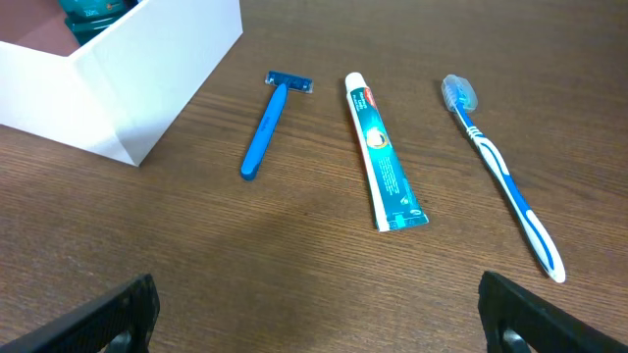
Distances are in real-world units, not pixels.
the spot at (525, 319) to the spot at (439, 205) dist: 165 mm
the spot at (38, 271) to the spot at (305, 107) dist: 219 mm
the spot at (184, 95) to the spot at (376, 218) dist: 186 mm
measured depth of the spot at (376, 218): 218 mm
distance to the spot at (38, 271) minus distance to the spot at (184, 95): -78 mm
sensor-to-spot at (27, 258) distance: 193 mm
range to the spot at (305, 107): 283 mm
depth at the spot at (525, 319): 74 mm
